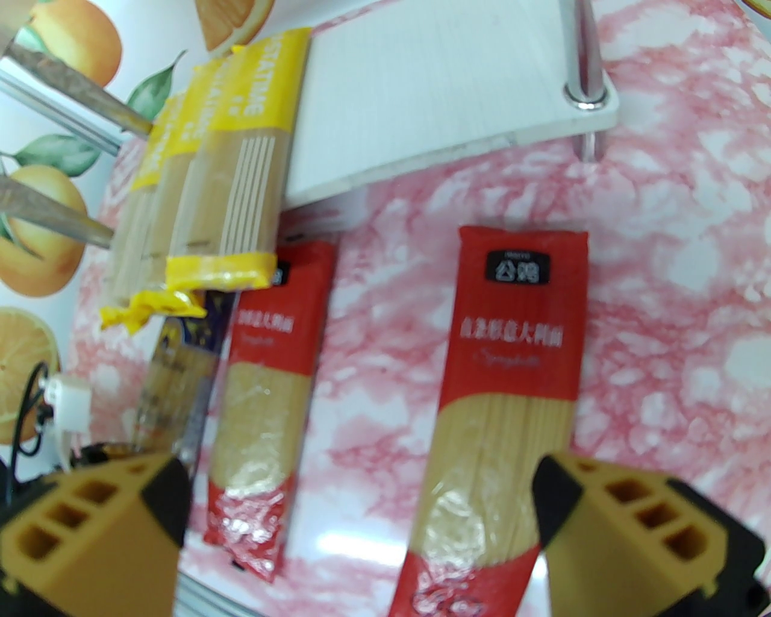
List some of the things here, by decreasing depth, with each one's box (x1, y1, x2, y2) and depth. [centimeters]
1. yellow pasta package: [101, 96, 182, 333], 32.1 cm
2. yellow pasta package: [133, 60, 227, 317], 31.7 cm
3. red spaghetti package: [204, 241, 336, 582], 30.2 cm
4. yellow pasta package: [166, 28, 311, 291], 26.1 cm
5. red spaghetti package: [390, 227, 588, 617], 21.1 cm

